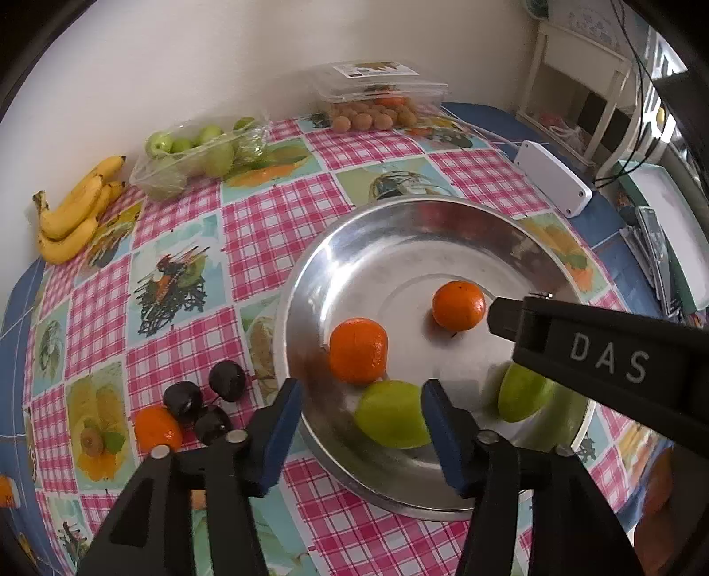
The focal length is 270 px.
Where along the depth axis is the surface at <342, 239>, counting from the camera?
I'd estimate 19.1 centimetres.

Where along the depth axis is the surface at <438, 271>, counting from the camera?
I'd estimate 21.0 centimetres.

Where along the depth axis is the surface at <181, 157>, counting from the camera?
I'd estimate 21.5 centimetres.

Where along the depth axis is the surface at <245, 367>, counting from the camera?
I'd estimate 17.6 centimetres.

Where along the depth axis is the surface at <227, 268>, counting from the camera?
I'd estimate 21.3 centimetres.

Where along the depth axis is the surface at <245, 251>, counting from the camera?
I'd estimate 22.0 centimetres.

